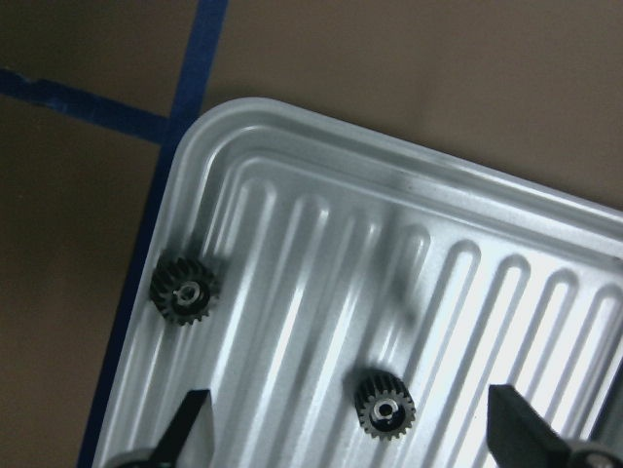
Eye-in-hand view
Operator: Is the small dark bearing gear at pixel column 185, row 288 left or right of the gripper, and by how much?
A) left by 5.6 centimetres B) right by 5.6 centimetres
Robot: A) left by 5.6 centimetres
